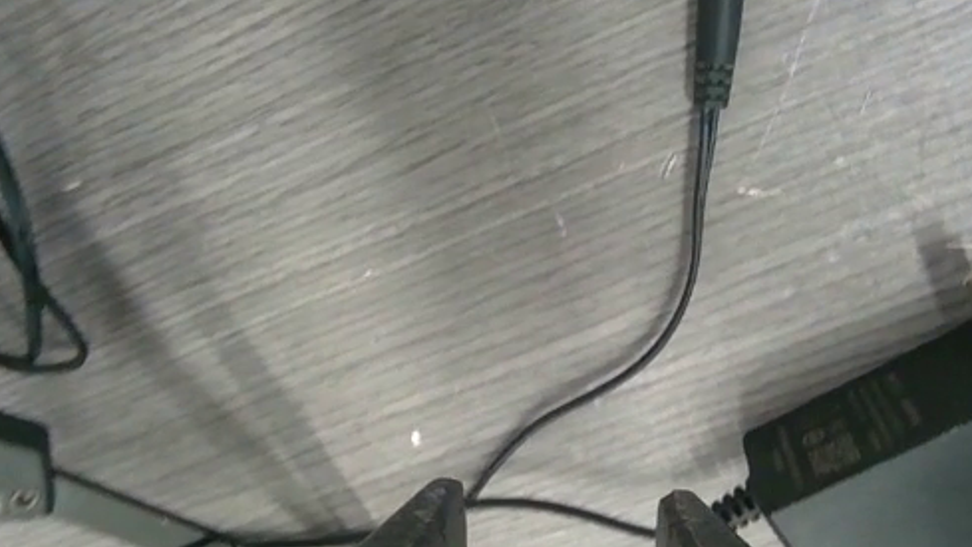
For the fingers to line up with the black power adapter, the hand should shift 0.08 m right.
